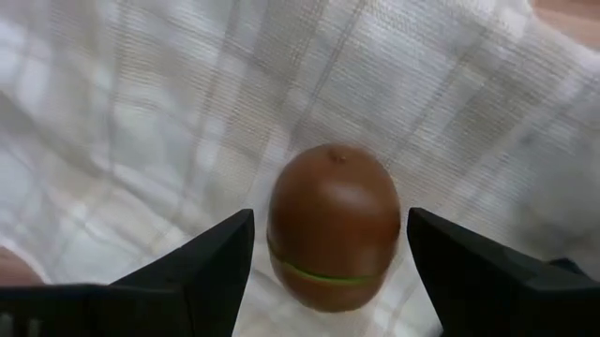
What is the fingertip distance to the brown kiwi ball? Answer in a sentence.
The brown kiwi ball is 1.3 cm away.
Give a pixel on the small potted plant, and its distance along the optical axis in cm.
No small potted plant in view, so I can't say.
